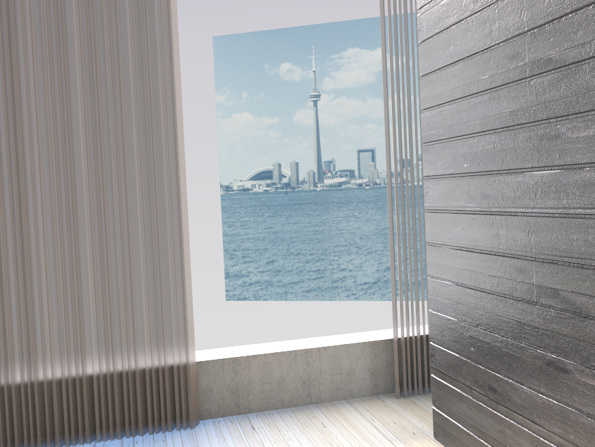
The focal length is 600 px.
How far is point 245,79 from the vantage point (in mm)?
32920

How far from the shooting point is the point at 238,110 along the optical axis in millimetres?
33110

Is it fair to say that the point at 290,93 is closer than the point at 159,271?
No

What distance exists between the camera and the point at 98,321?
245cm

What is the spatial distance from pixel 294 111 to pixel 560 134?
31333 mm

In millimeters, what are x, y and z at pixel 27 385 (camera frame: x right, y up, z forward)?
(-1067, -641, 2395)

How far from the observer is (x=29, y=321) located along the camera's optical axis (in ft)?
7.89

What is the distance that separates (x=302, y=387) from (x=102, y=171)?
1.30m

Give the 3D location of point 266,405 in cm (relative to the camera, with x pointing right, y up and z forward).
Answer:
(-14, -82, 274)

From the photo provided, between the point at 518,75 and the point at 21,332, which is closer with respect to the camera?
the point at 518,75

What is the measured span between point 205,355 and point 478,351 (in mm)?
1256

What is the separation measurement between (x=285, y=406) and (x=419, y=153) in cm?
2910

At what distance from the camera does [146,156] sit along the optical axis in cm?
251

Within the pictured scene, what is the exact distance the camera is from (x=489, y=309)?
194cm

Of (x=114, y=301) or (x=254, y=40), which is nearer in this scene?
(x=114, y=301)

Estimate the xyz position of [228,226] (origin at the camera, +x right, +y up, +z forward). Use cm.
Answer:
(-384, -15, 3369)

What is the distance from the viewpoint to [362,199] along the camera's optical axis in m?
31.7

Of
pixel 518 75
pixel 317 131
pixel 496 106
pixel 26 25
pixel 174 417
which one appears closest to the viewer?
pixel 518 75

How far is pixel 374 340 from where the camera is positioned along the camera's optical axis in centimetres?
287

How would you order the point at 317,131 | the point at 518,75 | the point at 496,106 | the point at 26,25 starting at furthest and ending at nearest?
the point at 317,131 → the point at 26,25 → the point at 496,106 → the point at 518,75

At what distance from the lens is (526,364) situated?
1.77 meters

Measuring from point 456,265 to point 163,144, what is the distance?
127 centimetres

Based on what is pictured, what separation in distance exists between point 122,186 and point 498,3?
1565mm
